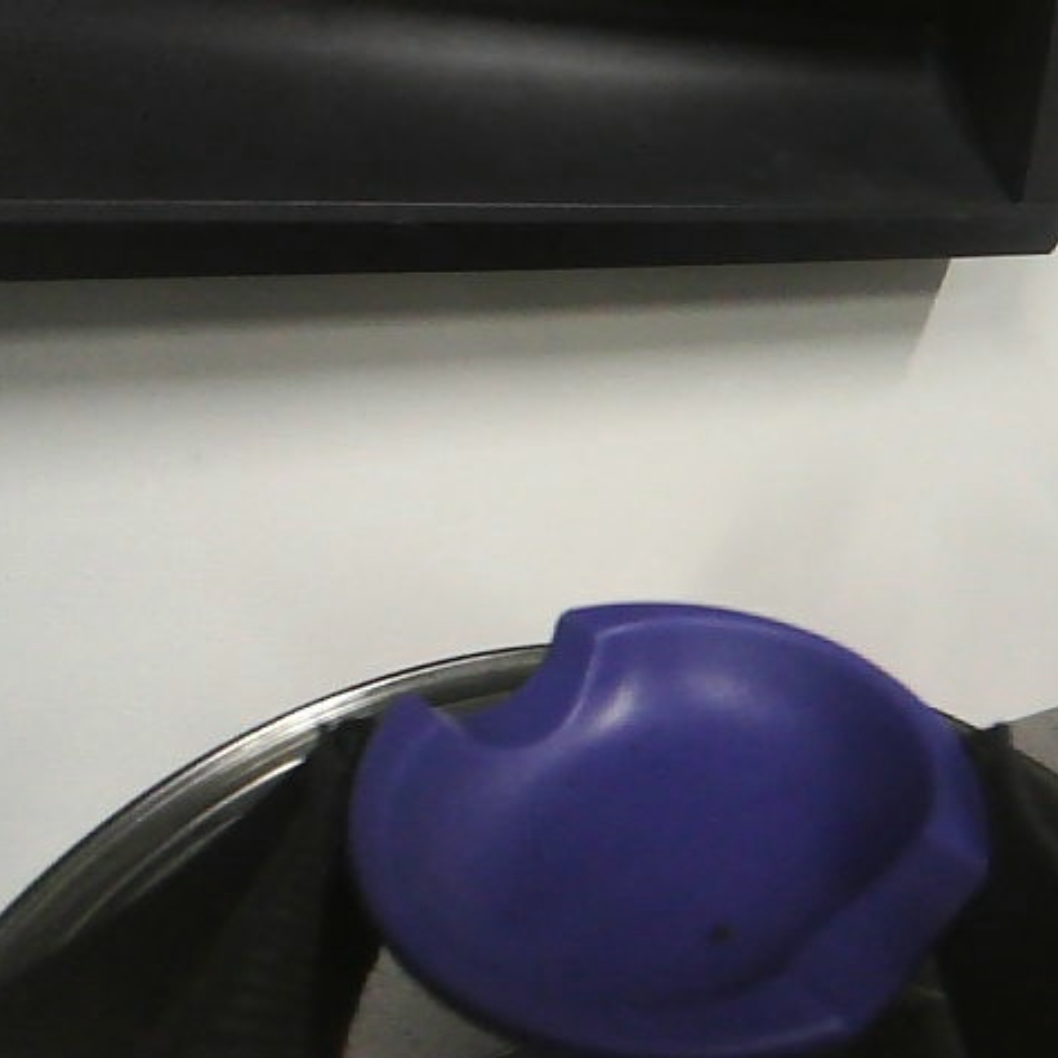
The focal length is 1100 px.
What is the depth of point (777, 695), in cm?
11.8
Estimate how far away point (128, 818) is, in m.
0.17
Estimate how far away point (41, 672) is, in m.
0.40
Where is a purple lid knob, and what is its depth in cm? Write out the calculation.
Position in the image: (701, 847)
Opposite edges: (351, 815), (986, 855)
Size in the image = √((986 - 351)² + (855 - 815)²) = 636 px
Real size ≈ 5.5 cm
Depth = focal length · real size / size in the image = 1100 · 5.5 / 636 = 9.5 cm
